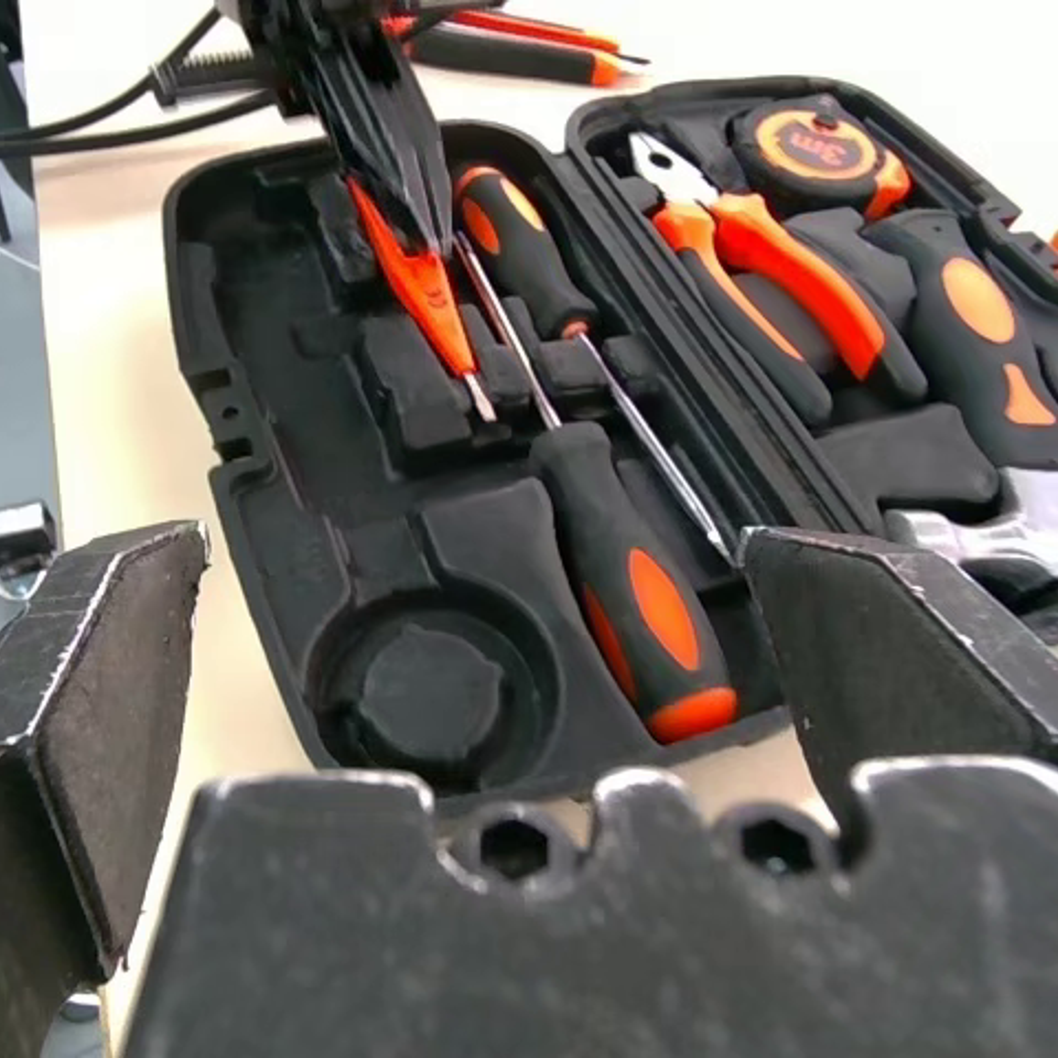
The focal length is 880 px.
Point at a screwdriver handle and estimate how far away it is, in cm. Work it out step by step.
Location: (644, 616)
Edge pixels: (583, 604), (672, 560)
Size in the image = √((672 - 583)² + (604 - 560)²) = 99 px
Real size ≈ 2.5 cm
Distance = focal length × real size / size in the image = 880 × 2.5 / 99 = 22.2 cm
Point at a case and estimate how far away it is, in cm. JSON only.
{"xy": [386, 516], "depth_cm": 24.4}
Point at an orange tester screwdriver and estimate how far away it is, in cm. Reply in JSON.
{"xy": [715, 225], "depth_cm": 30.0}
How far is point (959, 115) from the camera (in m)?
0.395
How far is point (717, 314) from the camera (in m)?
0.269
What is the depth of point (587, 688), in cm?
19.9
